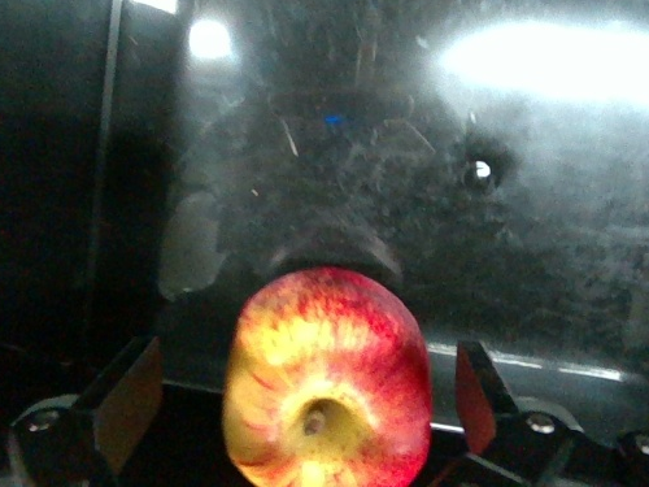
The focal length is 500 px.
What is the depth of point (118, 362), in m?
0.13
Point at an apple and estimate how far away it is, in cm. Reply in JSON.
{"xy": [327, 383], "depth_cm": 14.3}
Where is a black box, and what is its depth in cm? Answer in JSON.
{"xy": [505, 188], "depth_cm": 19.9}
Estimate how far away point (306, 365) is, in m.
0.14
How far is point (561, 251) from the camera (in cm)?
20.1
